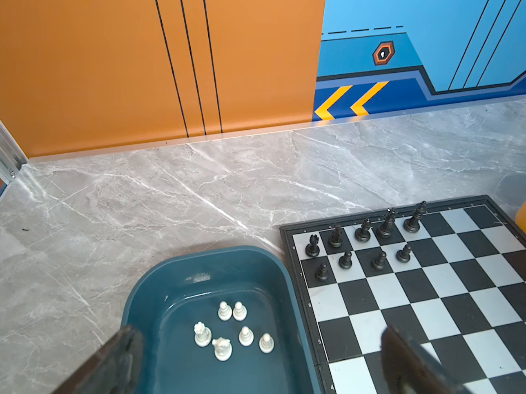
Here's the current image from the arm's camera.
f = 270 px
**Measure the gap from the fingertips to the dark teal tray near x=258, y=393. (Unit: mm)**
222

